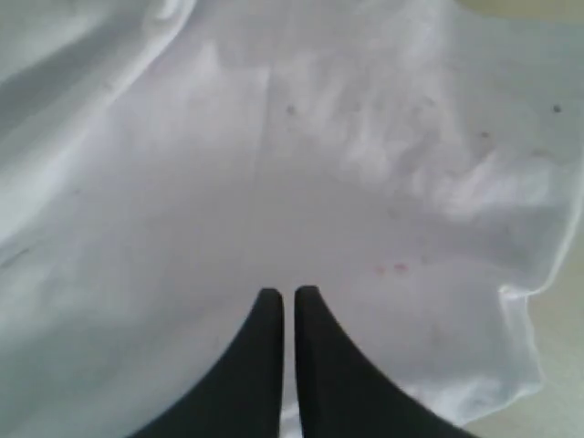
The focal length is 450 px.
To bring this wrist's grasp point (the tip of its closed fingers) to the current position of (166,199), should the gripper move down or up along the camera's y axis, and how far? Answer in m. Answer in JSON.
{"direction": "up", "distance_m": 0.034}

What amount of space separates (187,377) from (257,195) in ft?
0.280

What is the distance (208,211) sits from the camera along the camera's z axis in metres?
0.179

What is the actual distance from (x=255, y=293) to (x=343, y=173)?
0.203 feet

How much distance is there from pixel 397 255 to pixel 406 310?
0.025m

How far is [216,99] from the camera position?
0.173 m

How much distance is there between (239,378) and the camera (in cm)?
7.5

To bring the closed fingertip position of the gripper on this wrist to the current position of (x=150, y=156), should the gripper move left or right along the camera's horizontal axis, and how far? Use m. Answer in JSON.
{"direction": "left", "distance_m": 0.056}

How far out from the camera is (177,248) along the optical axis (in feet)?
0.593

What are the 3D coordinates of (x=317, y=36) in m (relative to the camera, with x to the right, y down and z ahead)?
(0.010, -0.062, 0.170)

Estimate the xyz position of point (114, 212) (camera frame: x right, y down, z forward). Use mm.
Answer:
(-68, 4, 175)

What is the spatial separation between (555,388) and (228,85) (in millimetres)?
204

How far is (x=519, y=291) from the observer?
0.198 meters

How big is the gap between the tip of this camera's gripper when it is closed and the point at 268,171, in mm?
76

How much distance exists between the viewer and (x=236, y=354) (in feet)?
0.274

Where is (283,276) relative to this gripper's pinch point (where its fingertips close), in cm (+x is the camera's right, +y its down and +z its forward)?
(-0.5, -0.2, 6.9)

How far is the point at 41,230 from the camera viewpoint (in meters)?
0.174

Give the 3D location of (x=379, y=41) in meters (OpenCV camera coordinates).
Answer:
(0.034, -0.061, 0.174)

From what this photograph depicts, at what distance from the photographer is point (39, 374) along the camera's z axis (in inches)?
7.40

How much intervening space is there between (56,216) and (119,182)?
0.089 ft

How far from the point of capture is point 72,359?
18.8 cm

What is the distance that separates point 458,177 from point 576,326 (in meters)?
0.093
